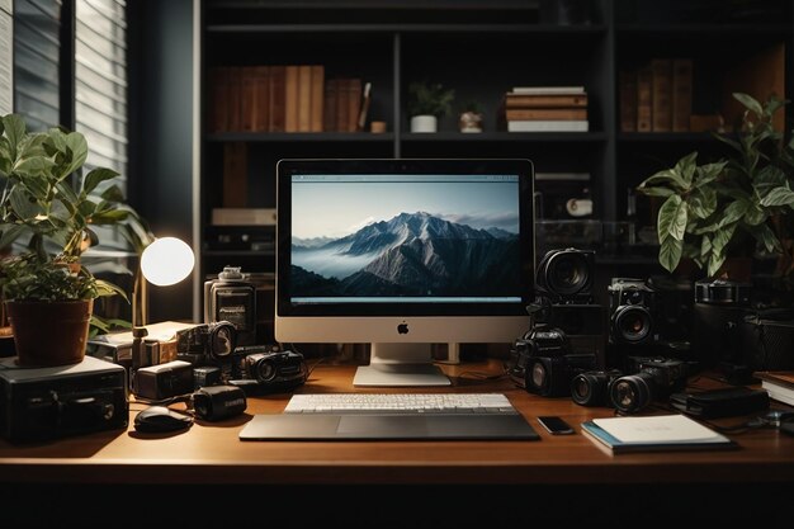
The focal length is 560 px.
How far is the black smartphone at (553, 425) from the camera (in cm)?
97.7
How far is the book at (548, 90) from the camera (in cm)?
244.9
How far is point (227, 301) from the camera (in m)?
1.468
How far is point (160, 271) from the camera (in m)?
1.482
